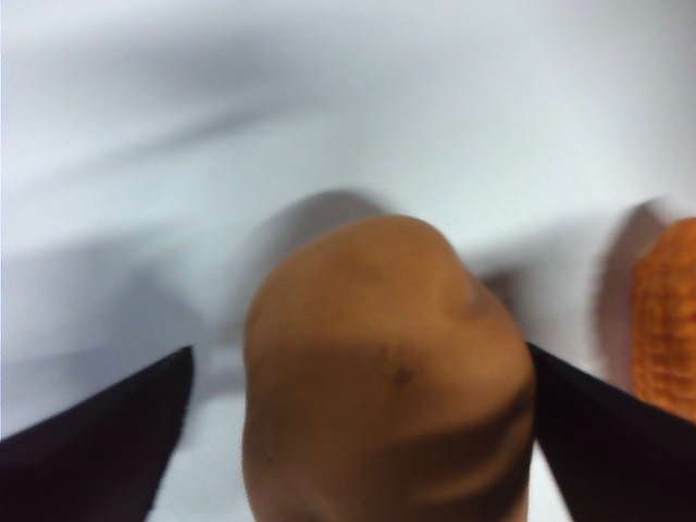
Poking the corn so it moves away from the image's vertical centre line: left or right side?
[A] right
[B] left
[B]

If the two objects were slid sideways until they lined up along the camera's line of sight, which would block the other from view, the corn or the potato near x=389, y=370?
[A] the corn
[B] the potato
[B]

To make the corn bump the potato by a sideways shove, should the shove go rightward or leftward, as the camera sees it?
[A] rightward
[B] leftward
[B]

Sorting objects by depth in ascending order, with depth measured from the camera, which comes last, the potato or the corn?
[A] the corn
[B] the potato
[A]

